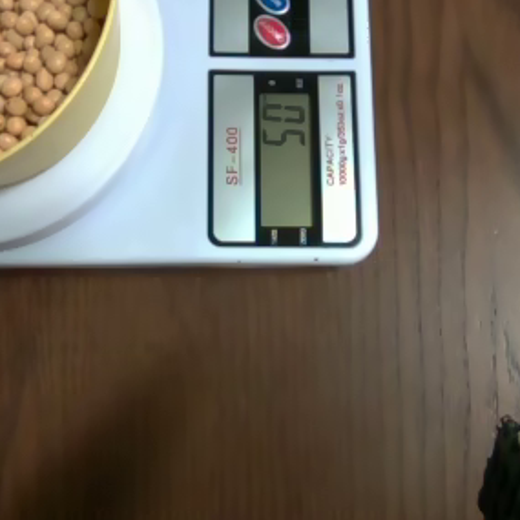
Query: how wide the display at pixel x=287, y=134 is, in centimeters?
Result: 1.7
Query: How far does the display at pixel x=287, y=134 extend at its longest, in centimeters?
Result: 5.1
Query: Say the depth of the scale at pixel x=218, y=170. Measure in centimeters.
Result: 21.6
